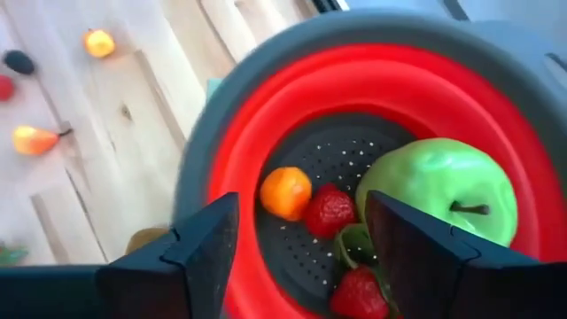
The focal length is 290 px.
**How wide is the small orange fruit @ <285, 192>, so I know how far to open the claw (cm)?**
Maybe 3.0 centimeters.

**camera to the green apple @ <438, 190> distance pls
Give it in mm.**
Roughly 133 millimeters from the viewpoint.

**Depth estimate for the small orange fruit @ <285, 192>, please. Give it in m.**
I'd say 0.169 meters.

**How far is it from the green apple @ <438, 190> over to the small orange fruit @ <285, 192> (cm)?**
Around 7.9 centimeters, point to point.

